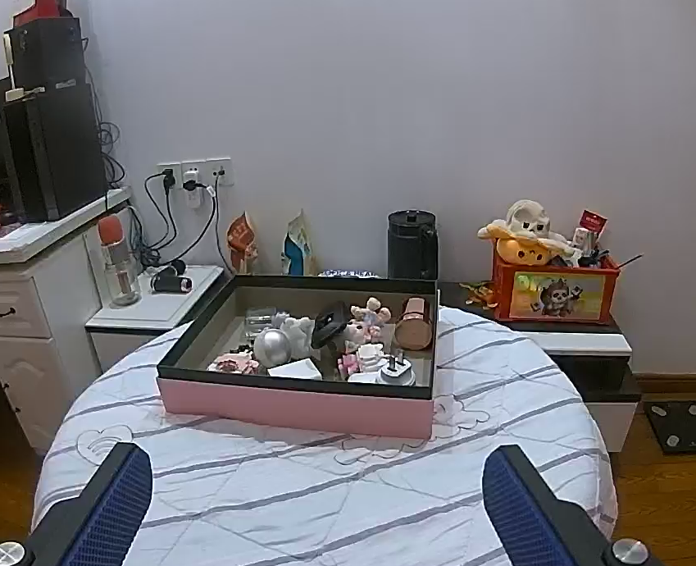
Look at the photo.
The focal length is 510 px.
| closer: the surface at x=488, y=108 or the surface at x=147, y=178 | the surface at x=488, y=108 |
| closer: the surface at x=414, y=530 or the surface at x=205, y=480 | the surface at x=414, y=530 |
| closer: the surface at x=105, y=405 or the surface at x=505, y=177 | the surface at x=105, y=405 |
